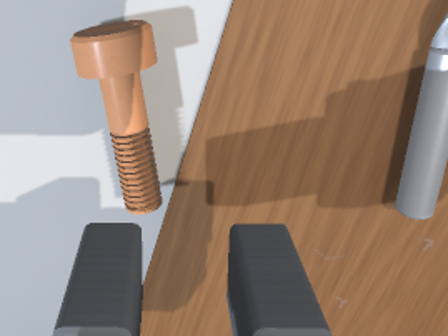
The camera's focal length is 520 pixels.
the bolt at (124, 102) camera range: 94 millimeters
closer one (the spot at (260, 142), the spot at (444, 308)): the spot at (260, 142)
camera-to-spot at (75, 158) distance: 111 millimeters
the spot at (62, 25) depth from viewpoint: 98 millimeters
